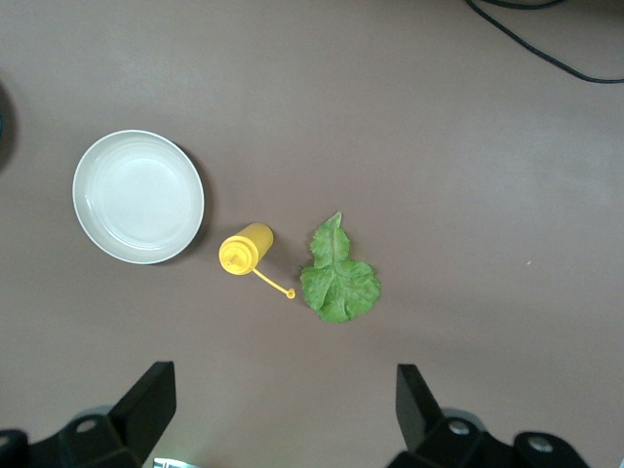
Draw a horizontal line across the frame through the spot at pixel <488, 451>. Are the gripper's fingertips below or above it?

In the frame, the gripper's fingertips are above the spot at pixel <488, 451>.

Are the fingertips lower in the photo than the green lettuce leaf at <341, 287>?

Yes.

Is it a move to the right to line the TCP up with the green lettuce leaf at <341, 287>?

yes

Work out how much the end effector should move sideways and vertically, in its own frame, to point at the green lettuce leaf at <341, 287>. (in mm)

You'd move 56mm to the right and 67mm down.

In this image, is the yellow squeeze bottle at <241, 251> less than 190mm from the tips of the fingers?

no

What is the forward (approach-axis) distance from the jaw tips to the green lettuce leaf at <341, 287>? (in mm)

Around 410mm to go.

